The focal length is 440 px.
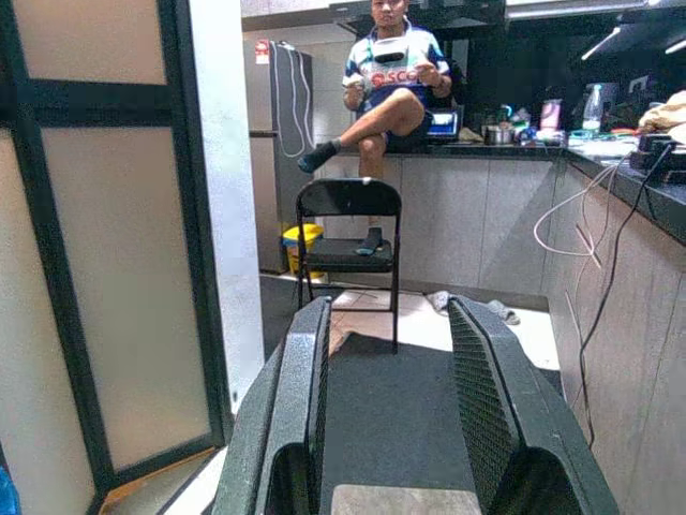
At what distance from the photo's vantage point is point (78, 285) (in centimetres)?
92.4

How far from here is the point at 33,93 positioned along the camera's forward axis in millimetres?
814

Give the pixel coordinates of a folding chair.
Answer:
(345, 252)

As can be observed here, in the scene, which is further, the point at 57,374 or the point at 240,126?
the point at 240,126

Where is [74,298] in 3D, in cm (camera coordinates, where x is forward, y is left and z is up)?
(92.3, 56.9, -10.3)

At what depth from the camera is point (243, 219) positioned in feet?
3.914

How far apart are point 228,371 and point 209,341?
131 millimetres

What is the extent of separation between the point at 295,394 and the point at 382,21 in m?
1.961

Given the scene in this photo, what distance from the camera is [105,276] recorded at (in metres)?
0.951

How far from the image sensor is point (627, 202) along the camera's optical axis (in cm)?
84.9

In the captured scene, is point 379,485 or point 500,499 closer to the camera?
point 500,499

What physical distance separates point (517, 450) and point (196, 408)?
123.4 centimetres

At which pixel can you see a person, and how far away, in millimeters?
[390, 79], 1806 millimeters

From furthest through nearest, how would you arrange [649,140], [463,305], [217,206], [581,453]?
[217,206] → [649,140] → [463,305] → [581,453]

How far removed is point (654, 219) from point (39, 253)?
111.4 cm

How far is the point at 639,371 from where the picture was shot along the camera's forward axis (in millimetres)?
733

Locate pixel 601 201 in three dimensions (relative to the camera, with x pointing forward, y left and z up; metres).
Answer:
(1.112, -0.660, 0.125)

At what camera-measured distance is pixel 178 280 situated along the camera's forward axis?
3.445 feet

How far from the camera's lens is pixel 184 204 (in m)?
1.016
